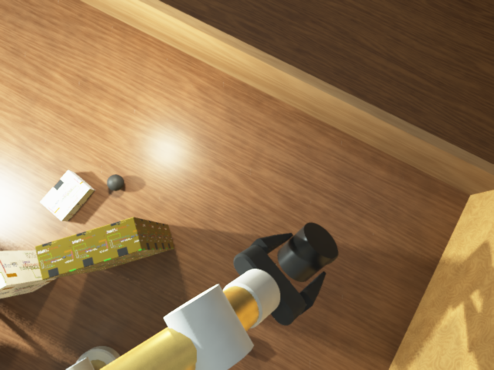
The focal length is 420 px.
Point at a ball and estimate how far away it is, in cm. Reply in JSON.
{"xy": [115, 182], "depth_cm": 98.7}
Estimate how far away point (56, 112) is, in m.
1.06
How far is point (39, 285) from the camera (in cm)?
96.9
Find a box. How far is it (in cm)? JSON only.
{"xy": [67, 196], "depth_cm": 99.0}
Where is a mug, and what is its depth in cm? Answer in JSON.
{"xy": [307, 252], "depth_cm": 71.8}
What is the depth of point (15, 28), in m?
1.09
